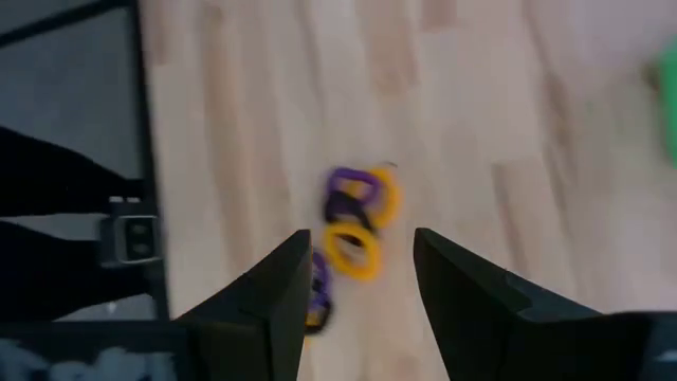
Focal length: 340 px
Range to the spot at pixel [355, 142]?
12.3 inches.
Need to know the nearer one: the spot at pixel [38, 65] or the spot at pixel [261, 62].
That's the spot at pixel [261, 62].
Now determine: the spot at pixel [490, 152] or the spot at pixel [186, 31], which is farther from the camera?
Looks like the spot at pixel [186, 31].
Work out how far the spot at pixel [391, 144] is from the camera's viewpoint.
Roughly 12.0 inches from the viewpoint.
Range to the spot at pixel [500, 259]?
Depth: 10.9 inches.
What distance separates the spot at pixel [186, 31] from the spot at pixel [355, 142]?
Looks like 8.7 inches.
